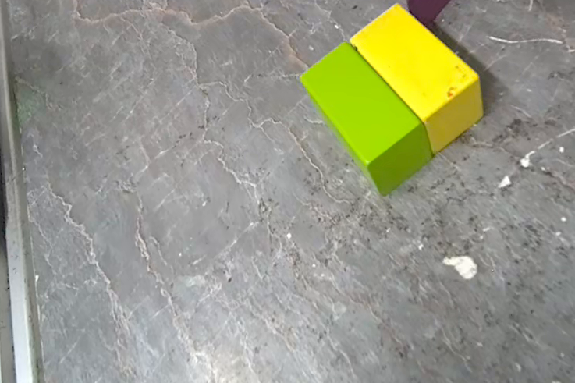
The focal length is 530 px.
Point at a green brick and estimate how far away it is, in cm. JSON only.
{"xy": [369, 117], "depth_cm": 22.6}
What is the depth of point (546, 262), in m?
0.200
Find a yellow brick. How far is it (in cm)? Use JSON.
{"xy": [410, 58], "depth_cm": 23.4}
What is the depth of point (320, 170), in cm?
25.6
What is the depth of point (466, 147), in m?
0.236
